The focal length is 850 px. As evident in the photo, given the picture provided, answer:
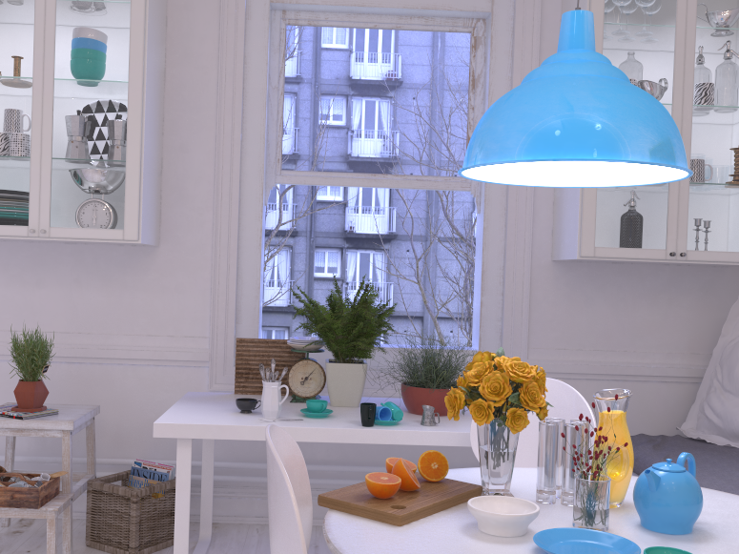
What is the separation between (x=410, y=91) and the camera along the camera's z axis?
4025 mm

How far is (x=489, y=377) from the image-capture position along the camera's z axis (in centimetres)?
195

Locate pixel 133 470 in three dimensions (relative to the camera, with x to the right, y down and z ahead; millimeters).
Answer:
(-1002, 820, 3546)

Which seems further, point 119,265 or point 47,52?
point 119,265

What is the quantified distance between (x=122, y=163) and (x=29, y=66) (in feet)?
1.77

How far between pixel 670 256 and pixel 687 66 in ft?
2.58

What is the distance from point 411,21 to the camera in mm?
4006

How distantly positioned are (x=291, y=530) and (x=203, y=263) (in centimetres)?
250

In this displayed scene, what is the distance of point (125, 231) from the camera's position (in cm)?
342

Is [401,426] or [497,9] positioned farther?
[497,9]

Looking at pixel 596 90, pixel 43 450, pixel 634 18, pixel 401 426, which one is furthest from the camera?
pixel 43 450

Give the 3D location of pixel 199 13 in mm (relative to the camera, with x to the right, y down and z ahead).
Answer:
(-768, -1191, 3820)

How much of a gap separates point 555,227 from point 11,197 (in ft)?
7.70

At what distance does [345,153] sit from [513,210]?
0.83 m

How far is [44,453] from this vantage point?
3792mm

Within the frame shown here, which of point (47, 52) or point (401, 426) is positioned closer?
point (401, 426)

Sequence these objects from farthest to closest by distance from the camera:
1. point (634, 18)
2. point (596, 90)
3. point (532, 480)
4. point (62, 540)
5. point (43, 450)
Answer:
point (43, 450), point (634, 18), point (62, 540), point (532, 480), point (596, 90)

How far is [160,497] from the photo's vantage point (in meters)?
3.44

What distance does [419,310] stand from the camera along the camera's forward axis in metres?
7.25

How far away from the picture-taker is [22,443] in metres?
3.79

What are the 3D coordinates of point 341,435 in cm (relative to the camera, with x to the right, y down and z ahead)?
(-9, 54, 285)

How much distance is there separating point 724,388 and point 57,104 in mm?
3032

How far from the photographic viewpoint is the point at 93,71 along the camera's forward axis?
134 inches
